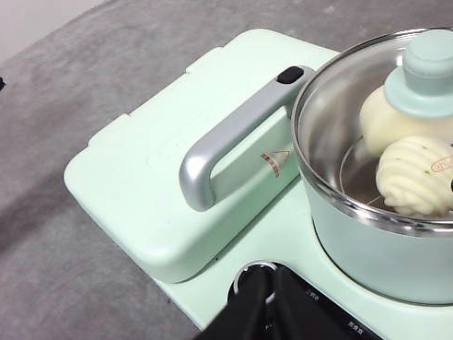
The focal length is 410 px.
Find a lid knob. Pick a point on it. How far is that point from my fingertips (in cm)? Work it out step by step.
Where the fingertips would meet: pixel (271, 283), depth ≈ 12.3 cm
Lid knob: pixel (435, 84), depth ≈ 20.9 cm
Forward = object depth - fingertip depth = 20.9 - 12.3 = 8.6 cm
Right of the fingertips ≈ 8.3 cm
Down from the fingertips ≈ -7.9 cm
Distance = √(forward² + right² + down²) = √(8.6² + 8.3² + (-7.9)²) = 14.3 cm
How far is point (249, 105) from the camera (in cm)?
30.2
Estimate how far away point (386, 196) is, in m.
0.26
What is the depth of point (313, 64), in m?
0.38
